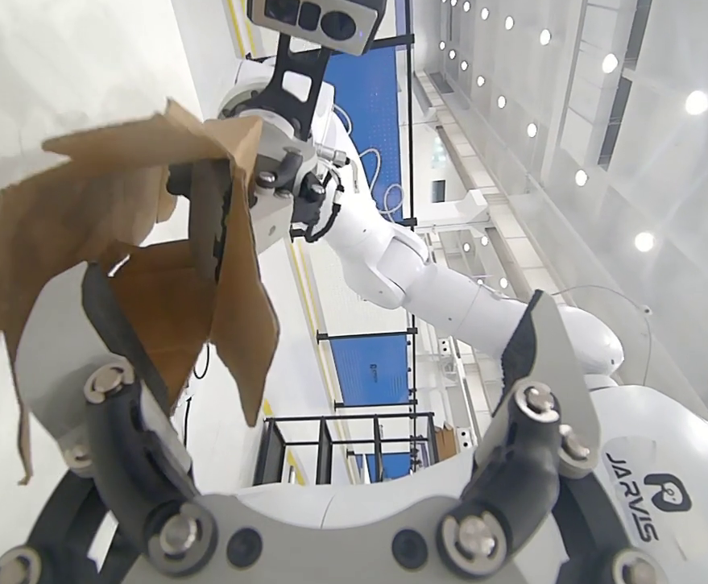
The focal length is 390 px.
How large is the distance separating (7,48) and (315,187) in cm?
24.6

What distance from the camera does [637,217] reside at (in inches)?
168.39

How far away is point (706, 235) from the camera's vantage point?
3583mm

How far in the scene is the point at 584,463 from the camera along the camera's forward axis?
7.7cm

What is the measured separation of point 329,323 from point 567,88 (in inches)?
165.32

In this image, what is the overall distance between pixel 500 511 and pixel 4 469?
30.9 centimetres

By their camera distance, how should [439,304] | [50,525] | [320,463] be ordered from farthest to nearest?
[320,463]
[439,304]
[50,525]

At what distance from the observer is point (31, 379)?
7.6 centimetres

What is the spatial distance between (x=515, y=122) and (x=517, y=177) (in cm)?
84.0

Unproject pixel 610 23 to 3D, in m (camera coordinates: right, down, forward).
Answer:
(2.813, -2.926, 4.052)

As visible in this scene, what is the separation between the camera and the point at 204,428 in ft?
5.888

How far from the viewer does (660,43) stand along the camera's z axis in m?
3.604

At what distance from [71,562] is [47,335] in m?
0.047

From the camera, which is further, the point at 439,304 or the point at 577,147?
the point at 577,147

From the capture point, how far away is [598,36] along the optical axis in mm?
4238

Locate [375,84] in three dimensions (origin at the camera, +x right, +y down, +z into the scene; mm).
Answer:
(159, -1495, 2712)

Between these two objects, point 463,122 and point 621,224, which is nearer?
point 621,224

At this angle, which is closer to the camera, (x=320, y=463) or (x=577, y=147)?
(x=320, y=463)

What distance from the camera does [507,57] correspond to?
18.885 feet

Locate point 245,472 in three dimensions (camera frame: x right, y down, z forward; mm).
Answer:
(-617, 1025, 2179)

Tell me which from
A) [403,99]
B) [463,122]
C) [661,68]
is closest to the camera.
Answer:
[403,99]

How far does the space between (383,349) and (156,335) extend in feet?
13.132

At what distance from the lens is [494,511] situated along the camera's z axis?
6.3cm
